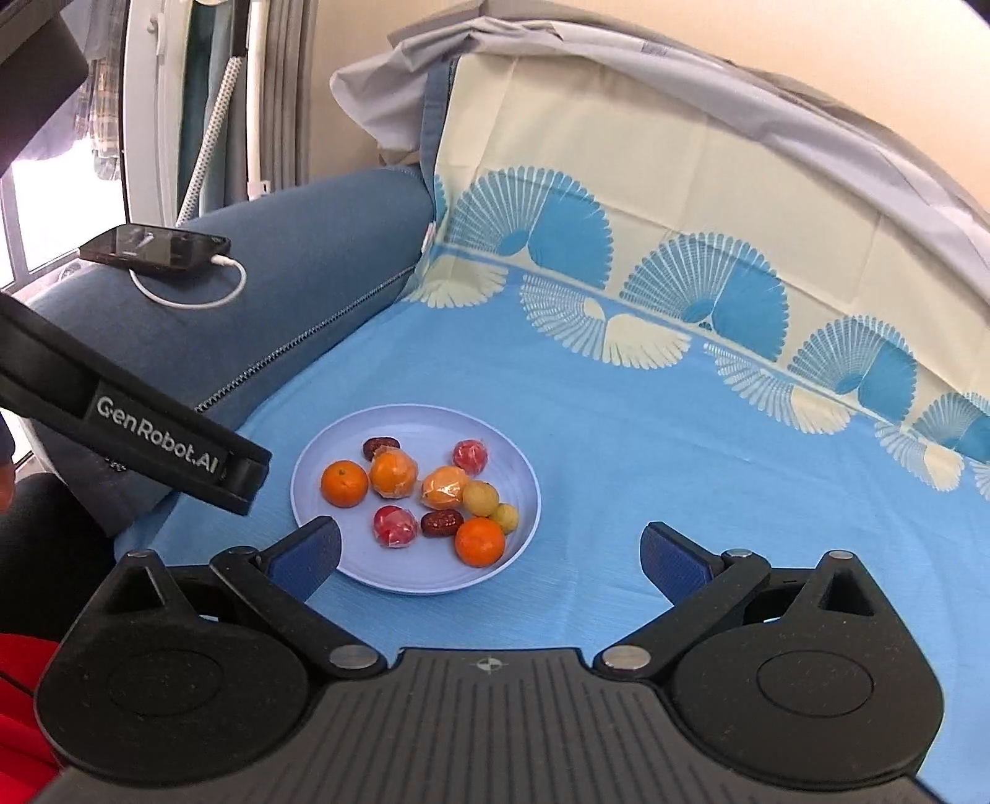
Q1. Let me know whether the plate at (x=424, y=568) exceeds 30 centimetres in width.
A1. No

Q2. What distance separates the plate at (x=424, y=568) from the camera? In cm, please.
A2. Around 33.1 centimetres

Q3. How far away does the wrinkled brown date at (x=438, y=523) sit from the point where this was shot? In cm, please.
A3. Around 34.8 centimetres

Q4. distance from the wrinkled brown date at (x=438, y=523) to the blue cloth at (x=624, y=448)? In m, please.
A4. Around 0.228 metres

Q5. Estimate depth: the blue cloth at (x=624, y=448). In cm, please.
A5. Around 47.8 centimetres

